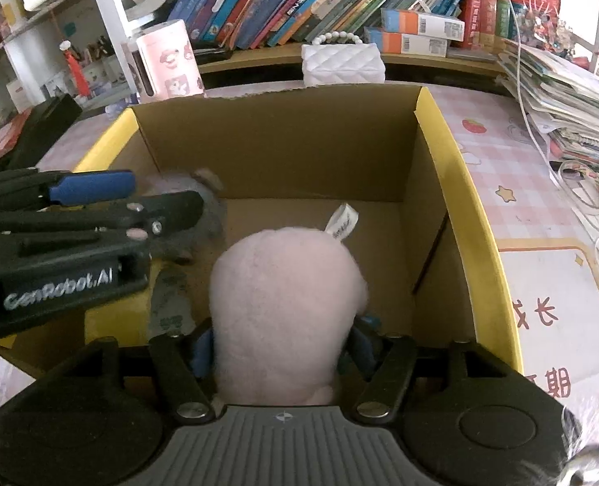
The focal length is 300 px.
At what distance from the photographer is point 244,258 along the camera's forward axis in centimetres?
11.3

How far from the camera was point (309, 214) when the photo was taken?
27.0 centimetres

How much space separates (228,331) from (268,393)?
27mm

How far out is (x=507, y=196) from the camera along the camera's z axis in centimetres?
27.2

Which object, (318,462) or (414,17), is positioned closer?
(318,462)

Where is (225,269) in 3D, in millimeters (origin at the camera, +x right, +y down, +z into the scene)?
(-28, 10, 115)

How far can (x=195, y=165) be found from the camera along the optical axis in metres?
0.255

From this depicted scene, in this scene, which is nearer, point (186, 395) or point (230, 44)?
point (186, 395)

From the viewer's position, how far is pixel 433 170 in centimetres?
16.5

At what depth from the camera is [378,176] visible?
245 millimetres

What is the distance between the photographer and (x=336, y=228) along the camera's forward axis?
144 millimetres

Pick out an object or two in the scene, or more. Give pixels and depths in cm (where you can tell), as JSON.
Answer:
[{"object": "pink plush toy", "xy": [285, 287], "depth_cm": 10.4}, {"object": "blurred grey soft toy", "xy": [207, 205]}]

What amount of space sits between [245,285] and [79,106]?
0.773 meters

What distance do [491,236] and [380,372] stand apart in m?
0.072

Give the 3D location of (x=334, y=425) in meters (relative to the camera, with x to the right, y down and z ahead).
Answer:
(0.007, 0.035, 0.052)

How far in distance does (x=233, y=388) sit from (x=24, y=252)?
0.083 m

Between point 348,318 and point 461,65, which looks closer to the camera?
point 348,318

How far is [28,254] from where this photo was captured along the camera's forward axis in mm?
59
